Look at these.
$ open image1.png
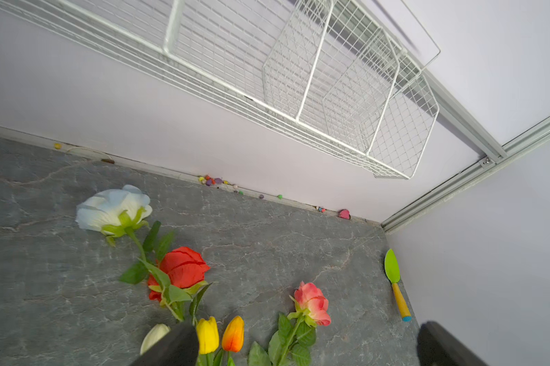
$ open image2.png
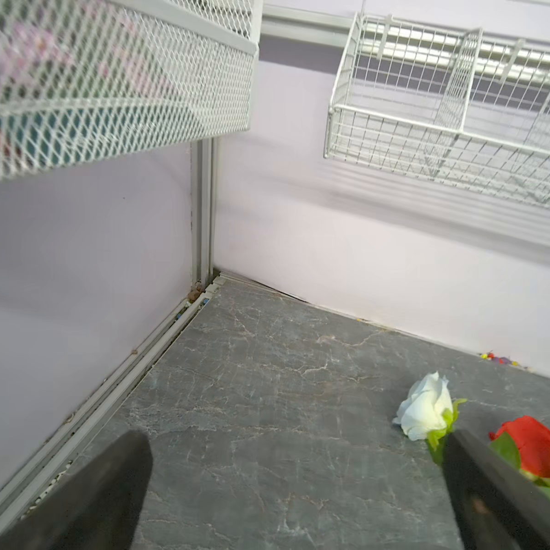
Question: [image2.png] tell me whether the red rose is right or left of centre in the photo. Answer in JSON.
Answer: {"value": "right"}

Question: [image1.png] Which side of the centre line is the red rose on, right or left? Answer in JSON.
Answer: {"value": "left"}

